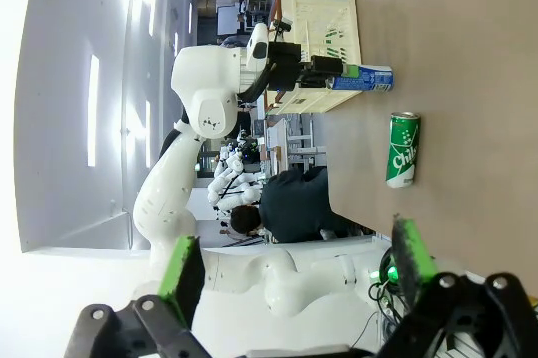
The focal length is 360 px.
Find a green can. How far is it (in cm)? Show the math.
Pixel: (404, 123)
Edges: (389, 149), (416, 151)
Apparent span = sqrt((416 - 389)^2 + (151 - 149)^2) = 27 px
Real span: about 4.9 cm
Depth = focal length * real span / apparent span = 360 * 4.9 / 27 = 65.3 cm
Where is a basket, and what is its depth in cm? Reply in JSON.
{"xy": [324, 22], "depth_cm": 86.3}
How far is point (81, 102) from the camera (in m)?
2.717
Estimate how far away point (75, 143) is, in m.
2.590
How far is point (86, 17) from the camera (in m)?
2.736
